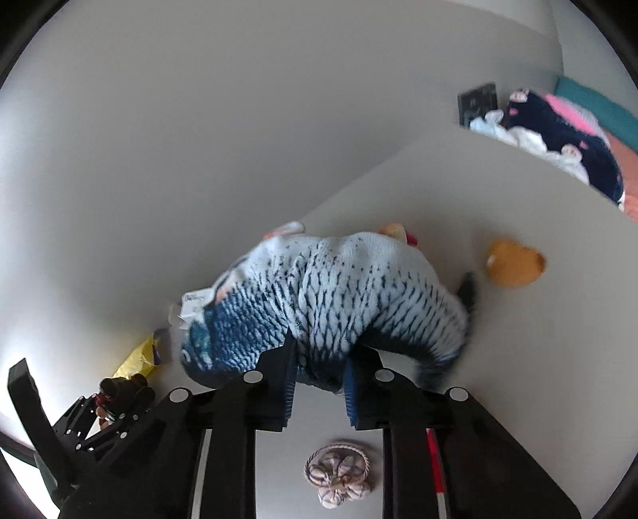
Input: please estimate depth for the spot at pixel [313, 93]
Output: 19.0 centimeters
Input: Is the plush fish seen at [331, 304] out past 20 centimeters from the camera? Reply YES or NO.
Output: NO
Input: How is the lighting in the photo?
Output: The lighting is soft and somewhat dim, with gentle shadows around the objects.
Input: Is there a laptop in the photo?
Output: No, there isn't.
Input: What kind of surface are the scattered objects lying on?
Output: They are lying on a plain, pale grey or white surface.
